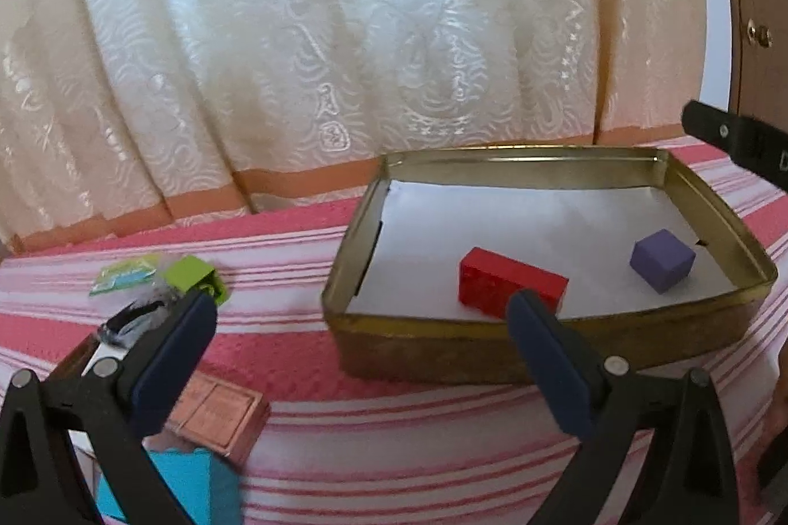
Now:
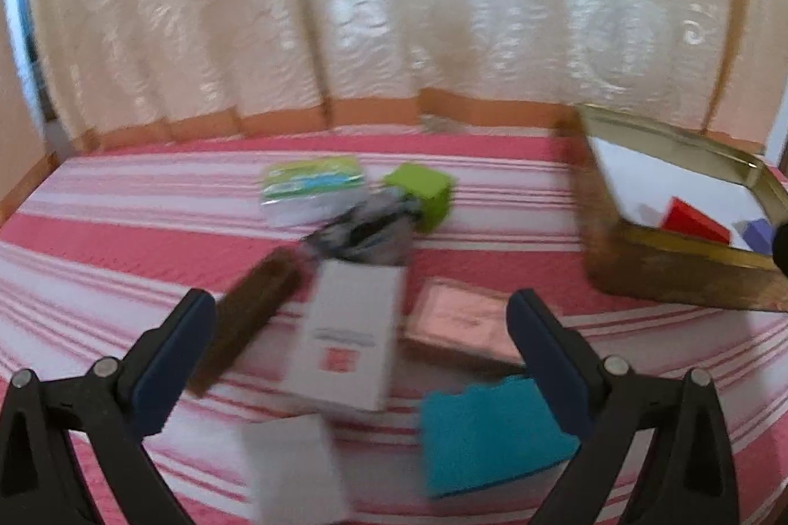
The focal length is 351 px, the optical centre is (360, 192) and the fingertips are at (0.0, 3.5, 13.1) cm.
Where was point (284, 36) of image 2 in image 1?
[114, 149]
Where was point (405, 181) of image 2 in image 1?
[170, 275]
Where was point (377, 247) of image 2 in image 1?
[129, 335]
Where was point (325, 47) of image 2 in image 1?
[143, 155]
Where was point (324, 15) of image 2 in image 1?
[133, 128]
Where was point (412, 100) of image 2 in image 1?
[228, 186]
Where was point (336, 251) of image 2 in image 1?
[108, 338]
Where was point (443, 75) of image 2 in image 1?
[254, 156]
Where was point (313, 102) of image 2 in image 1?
[152, 202]
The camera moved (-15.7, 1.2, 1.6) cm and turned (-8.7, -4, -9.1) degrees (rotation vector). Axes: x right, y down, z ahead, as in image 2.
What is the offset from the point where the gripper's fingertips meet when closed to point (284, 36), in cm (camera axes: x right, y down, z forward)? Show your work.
In image 1: (114, 149)
Lens distortion: too large to triangulate
Depth by eye ~ 29.1 cm
Right of the camera ~ -6.9 cm
Down from the camera ~ -14.1 cm
Offset = (right, down, depth) - fingertips = (-6.9, -14.1, 29.1) - (0.0, 3.5, 13.1) = (-6.9, -17.6, 16.0) cm
Would the fingertips close on that exact spot? no
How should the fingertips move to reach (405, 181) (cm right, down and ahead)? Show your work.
In image 1: (170, 275)
Lens distortion: too large to triangulate
Depth by eye ~ 23.0 cm
Right of the camera = (x - centre x) * depth / focal length = (405 - 360) * 23.0 / 351 = 2.9 cm
Down from the camera = (y - centre y) * depth / focal length = (181 - 192) * 23.0 / 351 = -0.7 cm
Offset = (right, down, depth) - fingertips = (2.9, -0.7, 23.0) - (0.0, 3.5, 13.1) = (2.9, -4.2, 9.9) cm
Would the fingertips close on that exact spot? no
